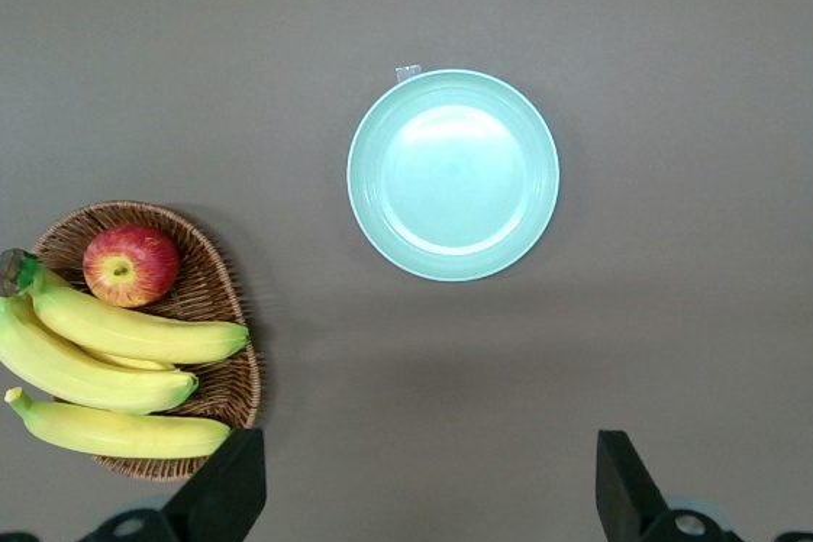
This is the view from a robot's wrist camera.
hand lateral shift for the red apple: 29.1 cm left
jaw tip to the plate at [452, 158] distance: 39.8 cm
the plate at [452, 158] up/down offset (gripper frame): 9.7 cm up
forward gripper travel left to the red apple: 33.5 cm
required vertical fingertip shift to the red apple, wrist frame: 0.6 cm up
